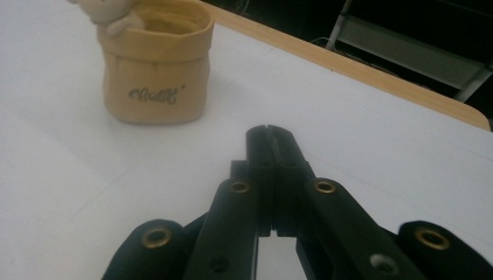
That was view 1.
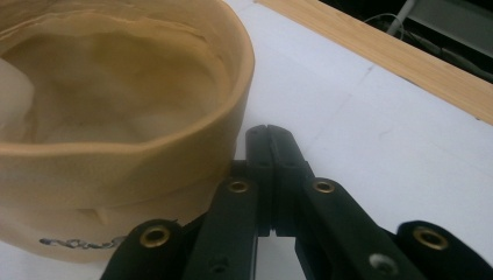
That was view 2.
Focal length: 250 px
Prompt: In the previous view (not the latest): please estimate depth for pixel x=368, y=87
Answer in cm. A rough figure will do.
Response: 30 centimeters

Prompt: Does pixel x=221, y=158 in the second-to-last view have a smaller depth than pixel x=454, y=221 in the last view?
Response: No

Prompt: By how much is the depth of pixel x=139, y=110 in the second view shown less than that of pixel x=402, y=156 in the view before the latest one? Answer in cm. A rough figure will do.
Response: 8 centimeters

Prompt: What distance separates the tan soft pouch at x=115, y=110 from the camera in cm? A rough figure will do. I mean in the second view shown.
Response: 14 centimeters

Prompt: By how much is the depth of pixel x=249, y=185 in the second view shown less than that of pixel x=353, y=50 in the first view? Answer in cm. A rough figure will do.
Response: 142 centimeters

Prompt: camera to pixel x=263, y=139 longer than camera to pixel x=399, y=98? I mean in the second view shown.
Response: No

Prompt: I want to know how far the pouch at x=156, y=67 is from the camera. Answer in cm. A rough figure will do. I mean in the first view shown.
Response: 16 centimeters

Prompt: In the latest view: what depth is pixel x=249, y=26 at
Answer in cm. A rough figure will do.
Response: 21 centimeters

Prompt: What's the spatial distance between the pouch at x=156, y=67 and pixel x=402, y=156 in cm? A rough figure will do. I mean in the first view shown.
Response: 21 centimeters

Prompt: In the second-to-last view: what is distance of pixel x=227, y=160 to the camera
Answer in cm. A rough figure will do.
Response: 19 centimeters

